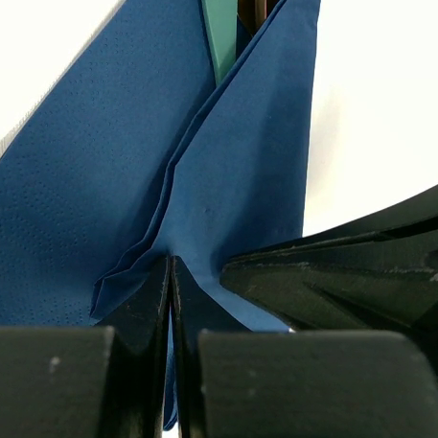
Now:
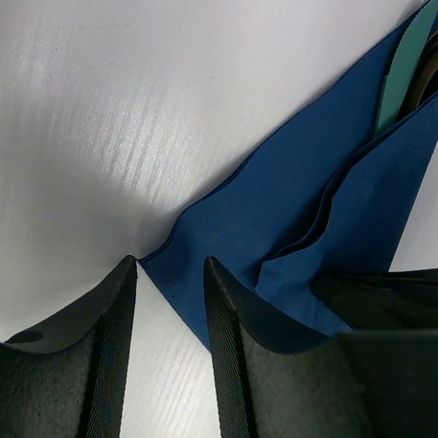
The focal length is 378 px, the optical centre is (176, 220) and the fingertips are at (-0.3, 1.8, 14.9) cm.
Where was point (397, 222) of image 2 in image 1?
[291, 176]
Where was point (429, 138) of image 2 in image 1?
[301, 57]
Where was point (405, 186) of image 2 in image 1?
[289, 126]
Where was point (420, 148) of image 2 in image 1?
[291, 73]
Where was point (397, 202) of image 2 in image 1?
[284, 150]
